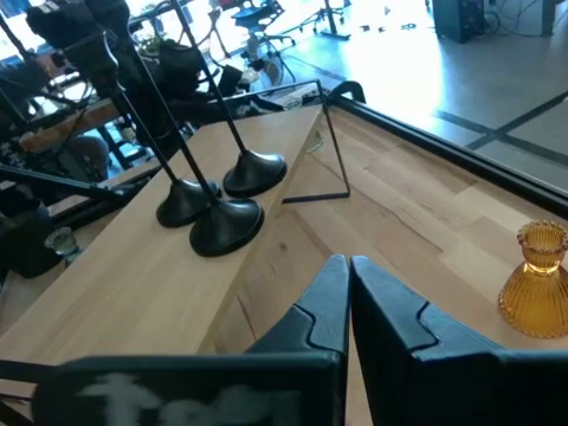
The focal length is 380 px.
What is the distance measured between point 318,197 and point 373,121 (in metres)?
0.234

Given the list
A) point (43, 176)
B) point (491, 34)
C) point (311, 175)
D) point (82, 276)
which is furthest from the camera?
point (491, 34)

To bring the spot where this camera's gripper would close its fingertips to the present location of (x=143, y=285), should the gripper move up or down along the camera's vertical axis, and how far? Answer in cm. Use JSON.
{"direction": "down", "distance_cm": 4.0}

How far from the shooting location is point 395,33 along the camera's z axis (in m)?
3.992

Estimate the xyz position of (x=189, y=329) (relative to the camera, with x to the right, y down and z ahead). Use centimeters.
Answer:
(-6.3, 7.8, 26.6)

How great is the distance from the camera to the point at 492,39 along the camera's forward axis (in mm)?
3071

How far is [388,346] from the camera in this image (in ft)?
0.231

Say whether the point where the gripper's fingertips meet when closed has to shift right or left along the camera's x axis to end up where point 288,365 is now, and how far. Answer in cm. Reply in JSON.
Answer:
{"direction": "left", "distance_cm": 2.0}

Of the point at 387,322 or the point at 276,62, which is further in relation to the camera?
the point at 276,62

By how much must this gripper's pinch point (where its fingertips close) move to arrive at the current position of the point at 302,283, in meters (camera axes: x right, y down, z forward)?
(0.003, 0.067, 0.362)

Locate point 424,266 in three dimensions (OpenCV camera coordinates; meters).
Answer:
(0.158, 0.060, 0.421)

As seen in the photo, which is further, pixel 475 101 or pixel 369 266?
pixel 475 101

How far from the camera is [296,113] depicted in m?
0.510

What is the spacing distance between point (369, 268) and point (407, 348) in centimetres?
3.5

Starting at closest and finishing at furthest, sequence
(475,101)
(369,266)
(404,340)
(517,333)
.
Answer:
(404,340)
(369,266)
(517,333)
(475,101)

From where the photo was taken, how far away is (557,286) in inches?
11.72

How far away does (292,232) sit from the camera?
55.4cm

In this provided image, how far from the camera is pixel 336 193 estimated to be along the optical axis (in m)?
0.593

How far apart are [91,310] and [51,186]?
534 mm

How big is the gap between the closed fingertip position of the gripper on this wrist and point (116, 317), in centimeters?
25.1

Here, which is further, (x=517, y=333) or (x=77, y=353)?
(x=517, y=333)

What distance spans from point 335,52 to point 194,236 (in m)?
4.114

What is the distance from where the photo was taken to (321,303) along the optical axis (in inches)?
2.94

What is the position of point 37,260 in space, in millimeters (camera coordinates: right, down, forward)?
(-419, 82, 694)

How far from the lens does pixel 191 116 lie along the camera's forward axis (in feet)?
2.199

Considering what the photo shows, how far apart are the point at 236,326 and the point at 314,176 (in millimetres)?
298

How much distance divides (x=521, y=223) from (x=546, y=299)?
140 mm
